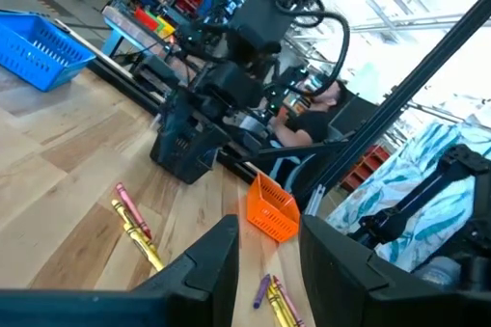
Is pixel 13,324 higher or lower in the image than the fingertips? lower
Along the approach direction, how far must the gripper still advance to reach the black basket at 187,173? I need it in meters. 0.414 meters
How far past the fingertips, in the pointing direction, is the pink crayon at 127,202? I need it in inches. 10.4 inches
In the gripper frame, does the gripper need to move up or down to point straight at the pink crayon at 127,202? down
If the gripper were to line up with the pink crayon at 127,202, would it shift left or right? left
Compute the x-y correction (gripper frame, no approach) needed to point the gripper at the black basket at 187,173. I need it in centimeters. left 11.0 centimeters, down 12.5 centimeters
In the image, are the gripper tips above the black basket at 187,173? no
